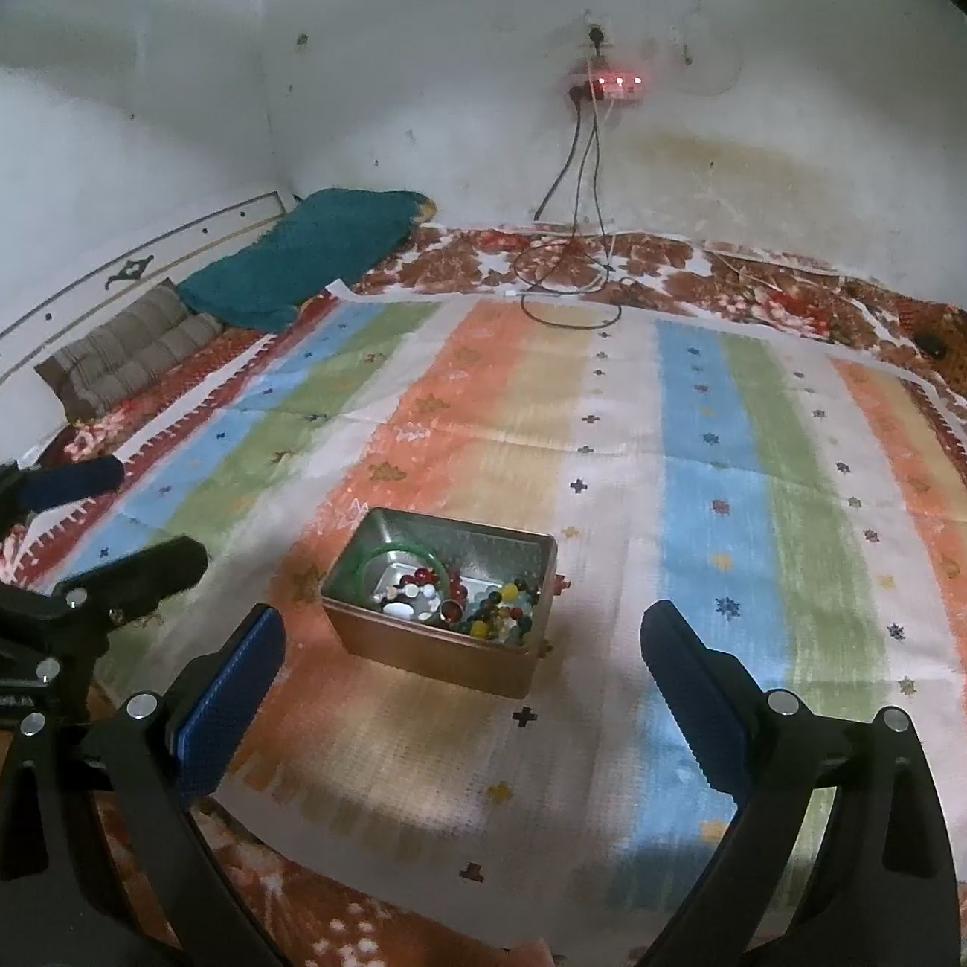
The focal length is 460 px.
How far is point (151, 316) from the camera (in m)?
0.737
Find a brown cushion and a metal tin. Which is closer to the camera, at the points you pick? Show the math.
Brown cushion: at (122, 357), depth ≈ 67.3 cm
Metal tin: at (490, 556), depth ≈ 33.1 cm
Depths: 33.1 < 67.3
Closer to the camera: metal tin
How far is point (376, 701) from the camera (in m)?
0.281
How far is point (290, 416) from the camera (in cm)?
56.0
